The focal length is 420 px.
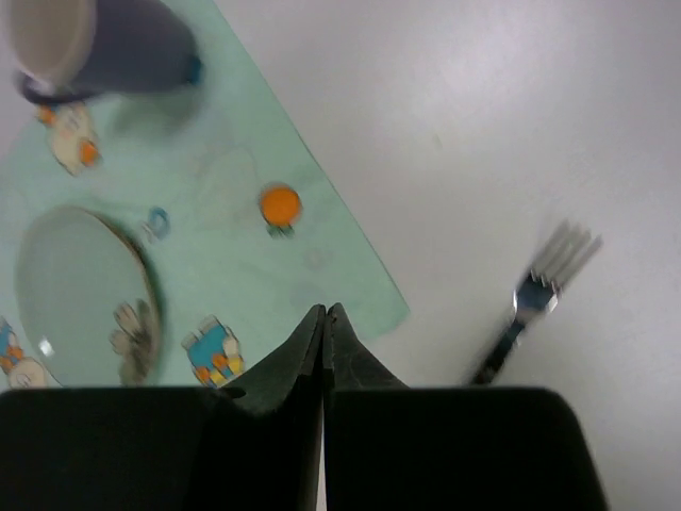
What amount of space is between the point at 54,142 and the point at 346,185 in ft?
0.98

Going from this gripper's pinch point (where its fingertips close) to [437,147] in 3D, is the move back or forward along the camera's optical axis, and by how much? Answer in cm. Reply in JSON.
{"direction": "forward", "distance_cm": 12.2}

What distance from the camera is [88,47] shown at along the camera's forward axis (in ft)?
0.83

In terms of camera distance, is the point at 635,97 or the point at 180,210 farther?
the point at 180,210

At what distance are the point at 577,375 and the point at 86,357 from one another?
450 millimetres

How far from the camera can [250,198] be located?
329mm

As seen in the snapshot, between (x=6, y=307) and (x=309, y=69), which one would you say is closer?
(x=309, y=69)

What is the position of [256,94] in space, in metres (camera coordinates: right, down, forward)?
(-0.063, -0.122, 0.310)

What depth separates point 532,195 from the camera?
10.12 inches

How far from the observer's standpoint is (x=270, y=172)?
1.046ft

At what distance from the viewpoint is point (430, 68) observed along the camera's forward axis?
0.26 m

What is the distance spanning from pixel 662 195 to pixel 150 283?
0.39 metres

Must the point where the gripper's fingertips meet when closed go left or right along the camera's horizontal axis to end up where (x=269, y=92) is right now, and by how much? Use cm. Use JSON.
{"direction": "left", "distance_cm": 4.8}

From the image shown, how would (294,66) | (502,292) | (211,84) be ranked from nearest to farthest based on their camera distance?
(502,292) < (294,66) < (211,84)

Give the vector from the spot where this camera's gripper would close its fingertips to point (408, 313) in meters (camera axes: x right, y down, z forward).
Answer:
(0.052, 0.020, 0.152)

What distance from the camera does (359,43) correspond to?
0.908 feet

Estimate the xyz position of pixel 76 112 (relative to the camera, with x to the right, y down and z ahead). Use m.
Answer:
(-0.243, -0.133, 0.379)

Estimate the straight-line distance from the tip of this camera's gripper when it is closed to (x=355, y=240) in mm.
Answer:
159

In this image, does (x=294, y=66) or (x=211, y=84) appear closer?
(x=294, y=66)

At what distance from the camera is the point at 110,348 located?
417mm

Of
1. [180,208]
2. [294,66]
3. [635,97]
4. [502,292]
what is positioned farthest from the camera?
[180,208]

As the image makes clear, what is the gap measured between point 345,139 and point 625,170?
0.17m

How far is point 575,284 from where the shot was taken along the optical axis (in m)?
0.26

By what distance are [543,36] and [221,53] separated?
22.1cm

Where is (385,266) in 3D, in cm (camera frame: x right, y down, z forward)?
(3.1, 0.6, 30.0)

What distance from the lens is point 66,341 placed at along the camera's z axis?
441 millimetres

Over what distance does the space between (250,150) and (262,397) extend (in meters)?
0.28
